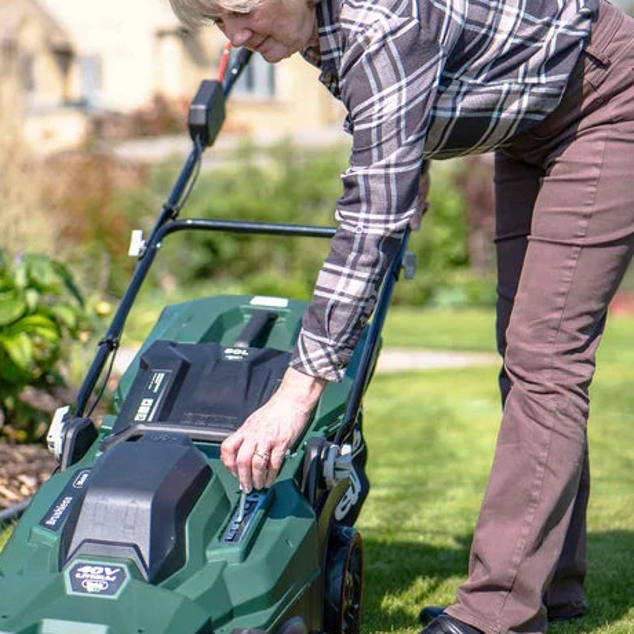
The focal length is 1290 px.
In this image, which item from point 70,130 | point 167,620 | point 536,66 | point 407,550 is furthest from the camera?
point 70,130

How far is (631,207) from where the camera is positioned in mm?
2841

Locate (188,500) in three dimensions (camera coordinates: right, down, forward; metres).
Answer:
(-0.24, 0.35, 2.45)

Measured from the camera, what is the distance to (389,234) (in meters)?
2.47

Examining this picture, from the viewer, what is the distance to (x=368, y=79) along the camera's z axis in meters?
2.42

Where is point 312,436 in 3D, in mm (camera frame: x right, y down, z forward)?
(-10, 257, 2805)

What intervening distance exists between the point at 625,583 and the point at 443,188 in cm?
1269

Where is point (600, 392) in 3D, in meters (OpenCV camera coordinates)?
(1.67, 0.44, 7.67)

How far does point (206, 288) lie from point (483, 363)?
4.92 meters

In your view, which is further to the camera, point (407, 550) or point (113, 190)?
point (113, 190)

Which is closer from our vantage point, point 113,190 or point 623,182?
point 623,182

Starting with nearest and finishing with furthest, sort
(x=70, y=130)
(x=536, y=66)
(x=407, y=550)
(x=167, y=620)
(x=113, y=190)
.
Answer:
(x=167, y=620)
(x=536, y=66)
(x=407, y=550)
(x=113, y=190)
(x=70, y=130)

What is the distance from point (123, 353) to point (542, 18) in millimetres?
5562

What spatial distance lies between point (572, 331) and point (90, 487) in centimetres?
111

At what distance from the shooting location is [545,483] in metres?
2.85

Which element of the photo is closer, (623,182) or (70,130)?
(623,182)

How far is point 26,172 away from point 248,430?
311 inches

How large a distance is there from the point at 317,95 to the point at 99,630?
2710 cm

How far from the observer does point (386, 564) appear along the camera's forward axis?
3748mm

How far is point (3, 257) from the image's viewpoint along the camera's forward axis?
16.9 ft

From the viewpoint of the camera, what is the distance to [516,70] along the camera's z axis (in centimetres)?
266

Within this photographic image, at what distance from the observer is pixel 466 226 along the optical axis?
16.2 m

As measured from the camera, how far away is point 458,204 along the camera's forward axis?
15.8m
